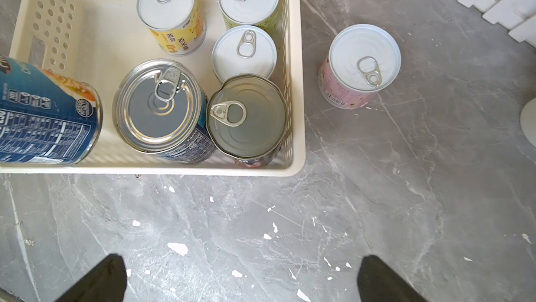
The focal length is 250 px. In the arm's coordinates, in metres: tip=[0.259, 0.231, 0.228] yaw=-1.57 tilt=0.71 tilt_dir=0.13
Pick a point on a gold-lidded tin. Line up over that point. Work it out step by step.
Gold-lidded tin: at (246, 115)
Where the gripper would land: (254, 215)
Error right in the picture ≈ -0.003 m
Error up in the picture ≈ 0.089 m
Picture right, in the arm's axes = (cos(yaw), sin(yaw)) = (cos(-1.57), sin(-1.57)) = (0.001, -1.000)
Picture up, in the arm's axes = (-sin(yaw), cos(yaw)) = (1.000, 0.001)
Move = error right × picture right + error up × picture up = -0.003 × (0.001, -1.000) + 0.089 × (1.000, 0.001) = (0.089, 0.003) m
Goal = tip + move = (0.259, 0.231) + (0.089, 0.003) = (0.348, 0.234) m
Distance to move = √(0.089² + 0.003²) = 0.089 m
Lined up to begin with (within 0.02 m)? 0.089 ≥ 0.02, so no
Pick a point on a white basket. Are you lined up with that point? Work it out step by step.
White basket: at (143, 167)
Where the gripper would land: (254, 215)
Error right in the picture ≈ -0.112 m
Error up in the picture ≈ 0.048 m
Picture right, in the arm's axes = (cos(yaw), sin(yaw)) = (cos(-1.57), sin(-1.57)) = (0.001, -1.000)
Picture up, in the arm's axes = (-sin(yaw), cos(yaw)) = (1.000, 0.001)
Move = error right × picture right + error up × picture up = -0.112 × (0.001, -1.000) + 0.048 × (1.000, 0.001) = (0.048, 0.112) m
Goal = tip + move = (0.259, 0.231) + (0.048, 0.112) = (0.307, 0.343) m
Distance to move = √(0.048² + 0.112²) = 0.122 m
Lined up (within 0.02 m)? 0.122 ≥ 0.02, so no
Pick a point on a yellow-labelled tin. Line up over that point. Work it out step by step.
Yellow-labelled tin: at (173, 16)
Where the gripper would land: (254, 215)
Error right in the picture ≈ -0.097 m
Error up in the picture ≈ 0.223 m
Picture right, in the arm's axes = (cos(yaw), sin(yaw)) = (cos(-1.57), sin(-1.57)) = (0.001, -1.000)
Picture up, in the arm's axes = (-sin(yaw), cos(yaw)) = (1.000, 0.001)
Move = error right × picture right + error up × picture up = -0.097 × (0.001, -1.000) + 0.223 × (1.000, 0.001) = (0.223, 0.097) m
Goal = tip + move = (0.259, 0.231) + (0.223, 0.097) = (0.482, 0.328) m
Distance to move = √(0.223² + 0.097²) = 0.243 m
Lined up to begin with (within 0.02 m)? 0.243 ≥ 0.02, so no
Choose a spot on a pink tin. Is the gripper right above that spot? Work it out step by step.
Pink tin: at (359, 62)
Where the gripper would land: (254, 215)
Error right in the picture ≈ 0.118 m
Error up in the picture ≈ 0.155 m
Picture right, in the arm's axes = (cos(yaw), sin(yaw)) = (cos(-1.57), sin(-1.57)) = (0.001, -1.000)
Picture up, in the arm's axes = (-sin(yaw), cos(yaw)) = (1.000, 0.001)
Move = error right × picture right + error up × picture up = 0.118 × (0.001, -1.000) + 0.155 × (1.000, 0.001) = (0.155, -0.118) m
Goal = tip + move = (0.259, 0.231) + (0.155, -0.118) = (0.414, 0.113) m
Distance to move = √(0.155² + (-0.118)²) = 0.195 m
Lined up (within 0.02 m)? 0.195 ≥ 0.02, so no
